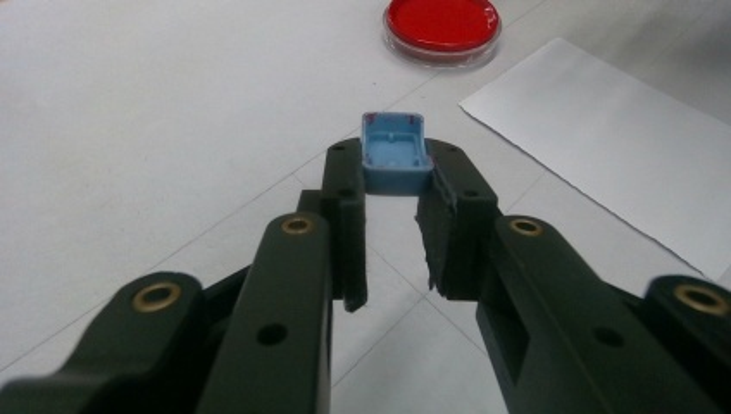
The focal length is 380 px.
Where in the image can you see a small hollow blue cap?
[395,152]

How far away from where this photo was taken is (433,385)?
0.141 metres

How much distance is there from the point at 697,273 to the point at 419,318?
0.128 meters

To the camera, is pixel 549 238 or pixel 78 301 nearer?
pixel 549 238

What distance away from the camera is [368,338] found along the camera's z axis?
0.494ft

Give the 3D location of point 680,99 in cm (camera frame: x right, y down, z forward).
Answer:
(19.3, -6.6, 22.8)

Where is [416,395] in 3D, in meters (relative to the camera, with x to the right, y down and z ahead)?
(0.019, 0.070, 0.139)

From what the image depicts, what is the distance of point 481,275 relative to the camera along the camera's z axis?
0.087 metres

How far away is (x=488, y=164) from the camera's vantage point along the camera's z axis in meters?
0.200

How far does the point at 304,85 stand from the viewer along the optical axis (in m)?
0.236

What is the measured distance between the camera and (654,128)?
8.42 inches

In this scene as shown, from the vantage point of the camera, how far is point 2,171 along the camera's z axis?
198mm

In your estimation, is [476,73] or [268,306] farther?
[476,73]

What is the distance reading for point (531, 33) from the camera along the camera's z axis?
10.46 inches

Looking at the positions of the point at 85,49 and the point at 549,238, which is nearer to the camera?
the point at 549,238

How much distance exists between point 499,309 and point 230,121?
0.189 metres

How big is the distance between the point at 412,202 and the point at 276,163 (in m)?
0.076

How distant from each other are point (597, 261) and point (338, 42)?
208 millimetres
